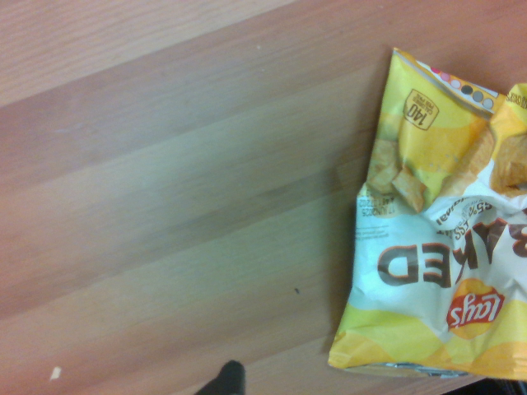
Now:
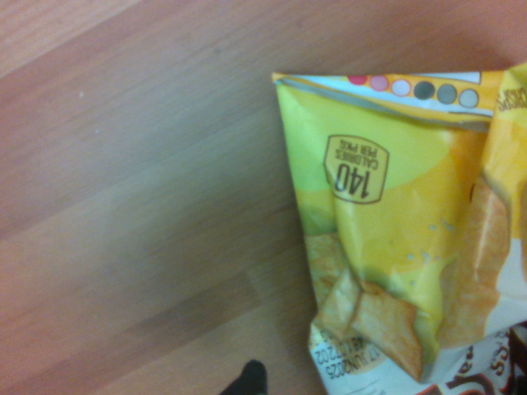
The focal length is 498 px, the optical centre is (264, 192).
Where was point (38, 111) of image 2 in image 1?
[231, 53]
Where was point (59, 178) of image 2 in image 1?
[236, 95]
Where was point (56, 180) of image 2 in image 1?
[234, 96]
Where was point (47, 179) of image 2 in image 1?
[229, 95]
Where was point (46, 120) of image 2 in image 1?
[235, 59]
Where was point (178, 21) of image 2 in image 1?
[322, 13]
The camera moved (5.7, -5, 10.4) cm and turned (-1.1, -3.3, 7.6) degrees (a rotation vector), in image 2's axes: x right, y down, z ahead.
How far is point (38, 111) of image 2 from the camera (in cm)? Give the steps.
Same point in image 1: (231, 53)
Lens distortion: small
With the camera's turn undone = (231, 53) rotated by (1.1, 3.3, -7.6) degrees = (241, 47)
Parallax in x = 241 - 38 = 203 px
Pixels from centre = 241 - 264 = -23 px
Depth = (focal length × move right - pixels from centre × move ahead) / parallax = (498 × 5.7 - (-23) × 10.4) / 203 = (2838.6 - (-239.2)) / 203 = 3077.8 / 203 = 15.2 cm
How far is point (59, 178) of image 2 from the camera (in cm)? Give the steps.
Same point in image 1: (236, 95)
Lens distortion: small
With the camera's turn undone = (236, 95) rotated by (1.1, 3.3, -7.6) degrees = (251, 88)
Parallax in x = 251 - 59 = 192 px
Pixels from centre = 251 - 264 = -13 px
Depth = (focal length × move right - pixels from centre × move ahead) / parallax = (498 × 5.7 - (-13) × 10.4) / 192 = (2838.6 - (-135.2)) / 192 = 2973.8 / 192 = 15.5 cm
